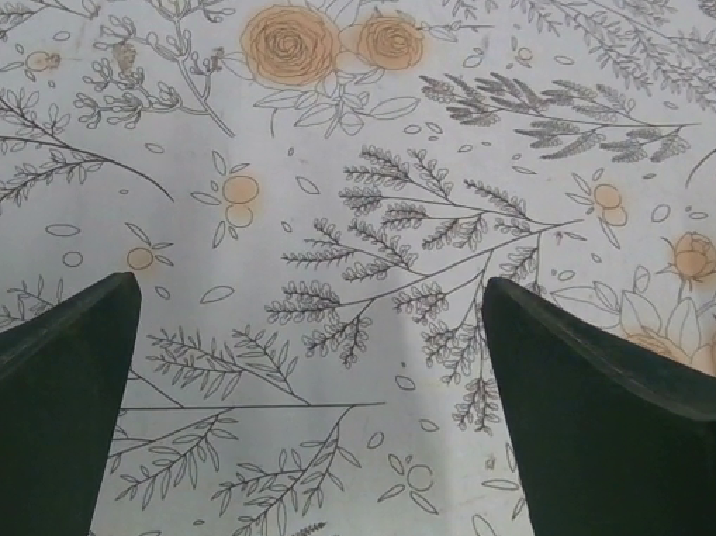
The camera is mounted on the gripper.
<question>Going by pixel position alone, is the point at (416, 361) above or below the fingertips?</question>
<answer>Below.</answer>
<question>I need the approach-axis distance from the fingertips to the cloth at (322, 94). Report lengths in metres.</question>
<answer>0.105 m.</answer>
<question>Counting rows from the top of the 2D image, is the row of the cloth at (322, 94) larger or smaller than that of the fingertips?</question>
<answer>Smaller.</answer>
